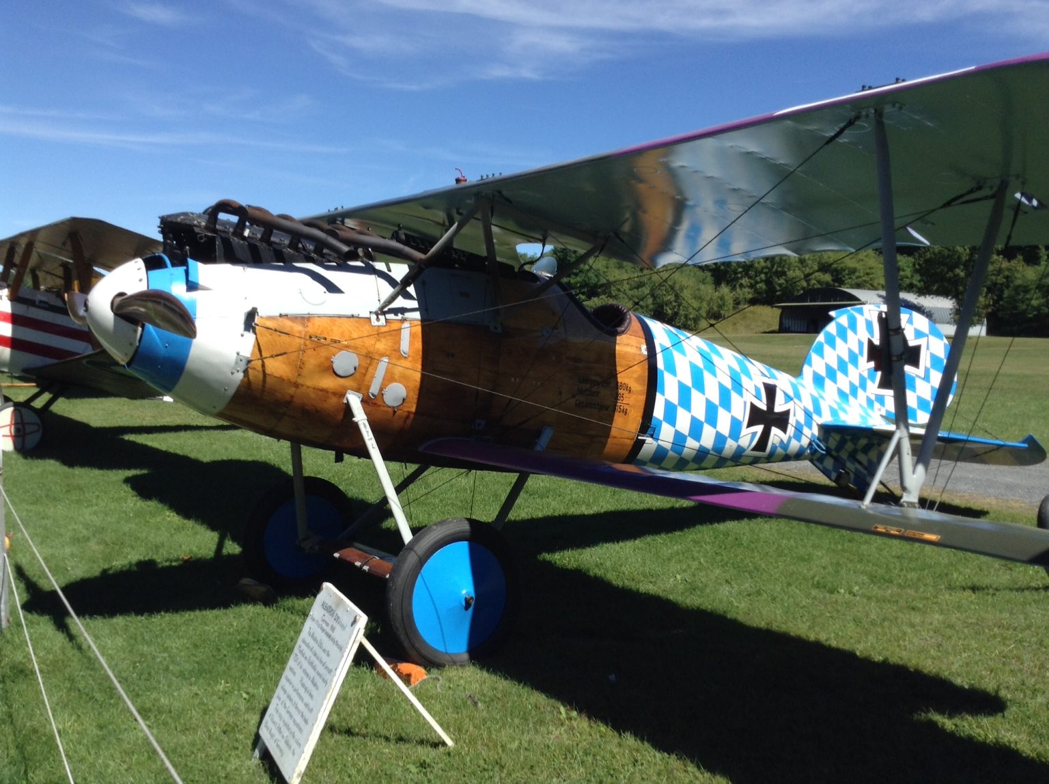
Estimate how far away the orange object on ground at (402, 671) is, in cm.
435.9
